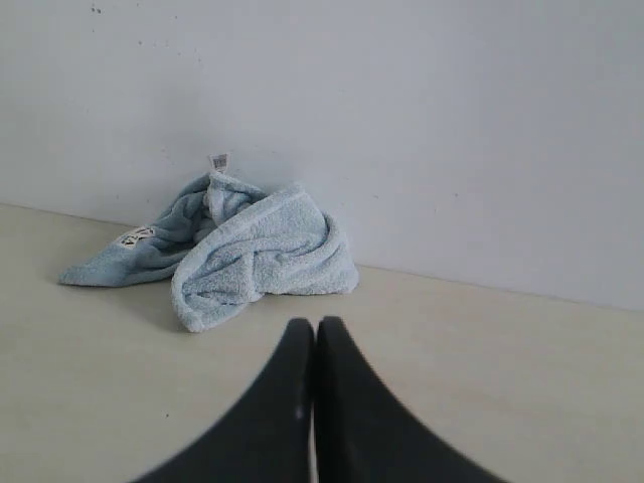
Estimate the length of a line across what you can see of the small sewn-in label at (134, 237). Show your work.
Physical size ≈ 4.5 cm
Opposite edges: (120, 245), (153, 228)
Size in the image = sqrt((153 - 120)^2 + (245 - 228)^2) = 37 px
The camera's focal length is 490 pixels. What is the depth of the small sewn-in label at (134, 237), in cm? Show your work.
Distance = focal length * physical size / size in the image = 490 * 4.5 / 37 = 59.6 cm
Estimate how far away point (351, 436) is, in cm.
7.0
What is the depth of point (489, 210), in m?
0.647
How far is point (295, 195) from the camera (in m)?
0.615
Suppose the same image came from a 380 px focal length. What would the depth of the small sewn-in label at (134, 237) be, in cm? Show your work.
Distance = focal length * physical size / size in the image = 380 * 4.5 / 37 = 46.2 cm
